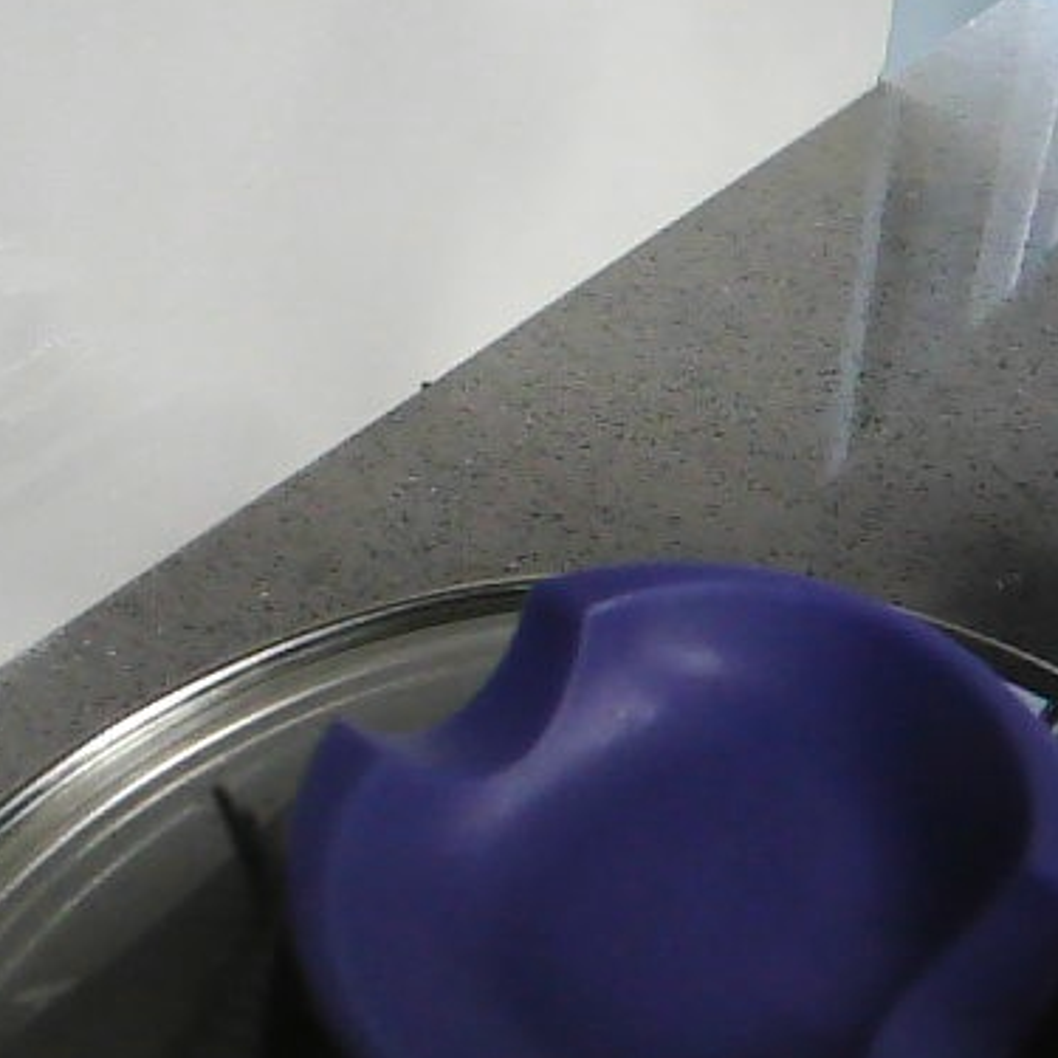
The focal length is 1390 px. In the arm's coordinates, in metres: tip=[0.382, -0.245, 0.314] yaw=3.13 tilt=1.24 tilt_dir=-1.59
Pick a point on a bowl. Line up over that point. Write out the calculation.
Bowl: at (706, 923)
Going straight down, the gripper lands at: (699, 889)
Error right in the picture ≈ 0.000 m
Error up in the picture ≈ -0.008 m
Picture right, in the arm's axes = (cos(yaw), sin(yaw)) = (cos(3.13), sin(3.13)) = (-1.000, 0.012)
Picture up, in the arm's axes = (-sin(yaw), cos(yaw)) = (-0.012, -1.000)
Move = error right * picture right + error up * picture up = 0.000 * (-1.000, 0.012) + (-0.008) * (-0.012, -1.000) = (0.000, 0.008) m
Target = tip + move = (0.382, -0.245) + (0.000, 0.008) = (0.382, -0.237) m
Length of the move = sqrt(0.000^2 + 0.008^2) = 0.008 m
Lined up before moving (within 0.02 m)? 0.008 < 0.02, so yes
